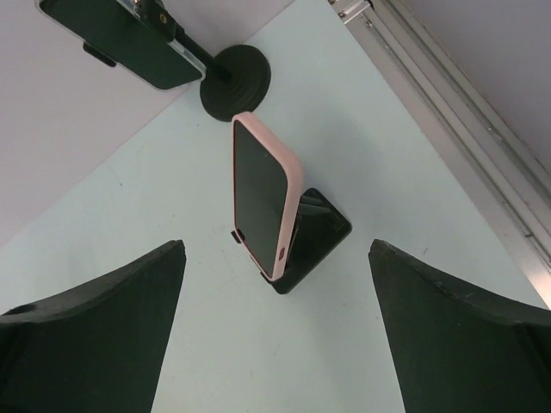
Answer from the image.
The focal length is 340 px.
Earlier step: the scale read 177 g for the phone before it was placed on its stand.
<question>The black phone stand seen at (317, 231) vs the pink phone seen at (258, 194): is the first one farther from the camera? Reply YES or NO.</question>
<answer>YES</answer>
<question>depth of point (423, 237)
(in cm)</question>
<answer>33 centimeters</answer>
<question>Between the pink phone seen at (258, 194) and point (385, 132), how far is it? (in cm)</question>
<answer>19 centimeters</answer>
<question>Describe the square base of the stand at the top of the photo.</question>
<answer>That base is round, not square.</answer>
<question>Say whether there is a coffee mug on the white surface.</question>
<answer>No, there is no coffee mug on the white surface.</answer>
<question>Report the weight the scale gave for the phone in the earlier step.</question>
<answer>The scale read 177 g for the phone.</answer>
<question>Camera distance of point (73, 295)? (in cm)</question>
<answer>9 centimeters</answer>
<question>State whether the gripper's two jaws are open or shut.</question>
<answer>The gripper's jaws are open.</answer>
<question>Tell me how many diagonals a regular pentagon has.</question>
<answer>A regular pentagon has five diagonals.</answer>
